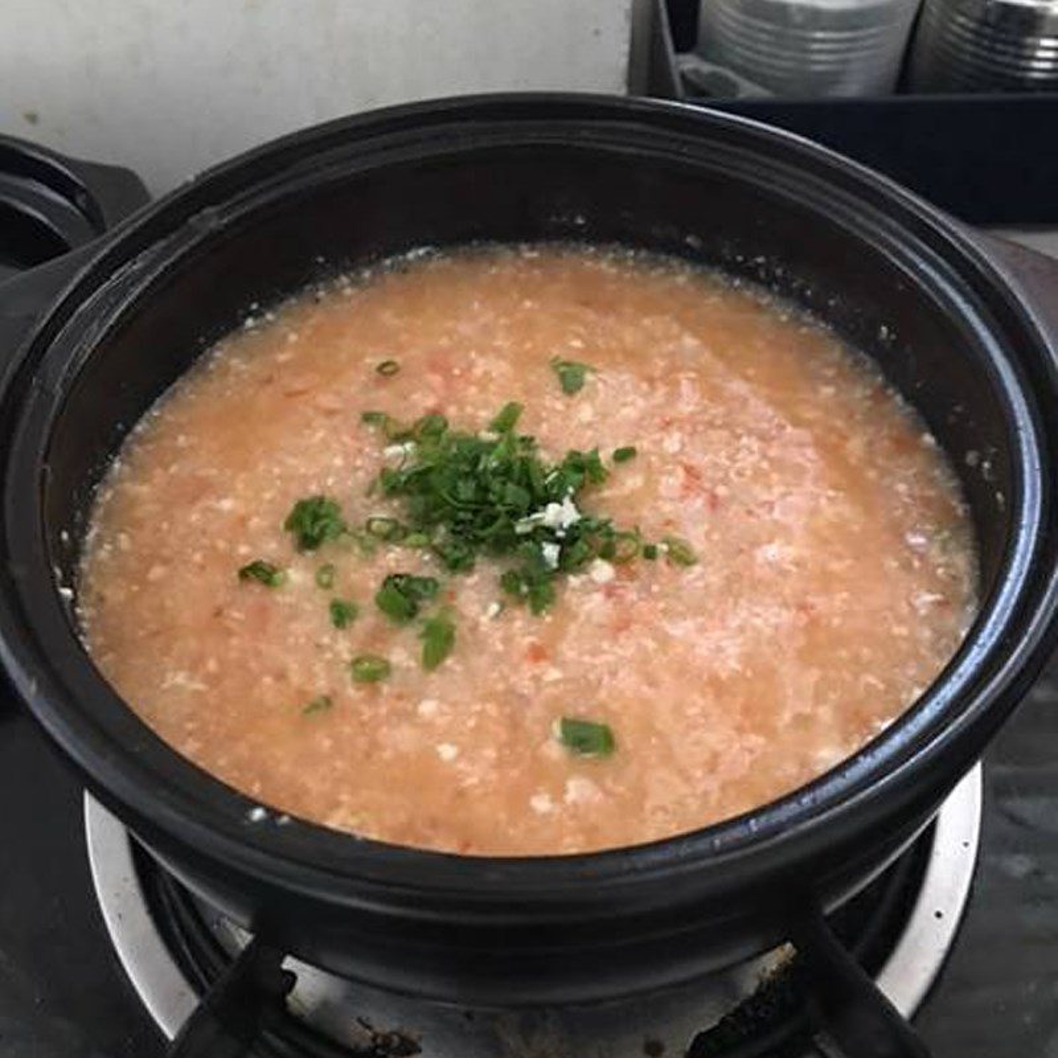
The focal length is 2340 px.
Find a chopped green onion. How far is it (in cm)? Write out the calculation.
Location: (405, 595)
Edge pixels: (377, 606), (437, 581)
Size in pixels = sqrt((437 - 377)**2 + (606 - 581)**2) = 65 px
Actual size ~ 1.5 cm
Distance = focal length * actual size / size in pixels = 2340 * 1.5 / 65 = 54.0 cm
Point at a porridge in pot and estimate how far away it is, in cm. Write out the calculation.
Location: (528, 552)
Edge pixels: (85, 565), (971, 538)
Size in pixels = sqrt((971 - 85)**2 + (565 - 538)**2) = 886 px
Actual size ~ 21.0 cm
Distance = focal length * actual size / size in pixels = 2340 * 21.0 / 886 = 55.5 cm
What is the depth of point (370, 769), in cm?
51.2
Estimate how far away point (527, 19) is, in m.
0.683
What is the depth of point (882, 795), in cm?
44.7
